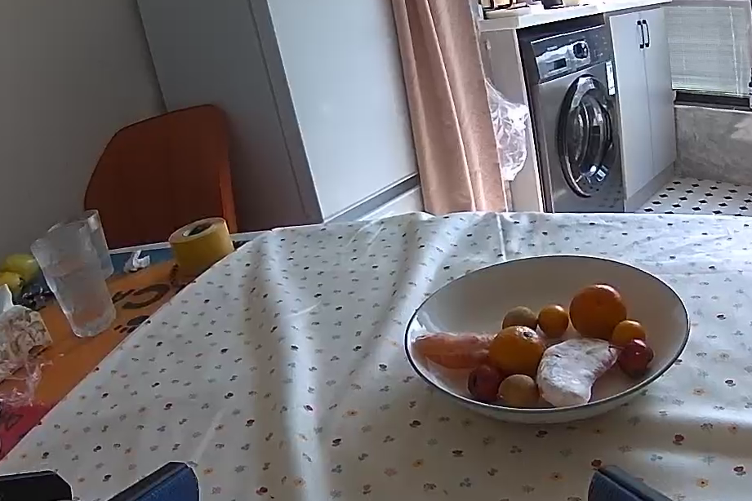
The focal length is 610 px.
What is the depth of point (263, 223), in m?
1.393
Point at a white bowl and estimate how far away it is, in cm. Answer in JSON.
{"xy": [474, 301], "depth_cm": 49.3}
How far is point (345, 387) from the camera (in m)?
0.470
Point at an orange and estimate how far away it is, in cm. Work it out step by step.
Pixel: (597, 308)
Edge pixels: (577, 293), (616, 327)
Apparent span = √((616 − 577)² + (327 − 293)²) = 52 px
Real span ≈ 3.8 cm
Distance = focal length × real span / apparent span = 610 × 3.8 / 52 = 44.6 cm
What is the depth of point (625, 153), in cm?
223.4
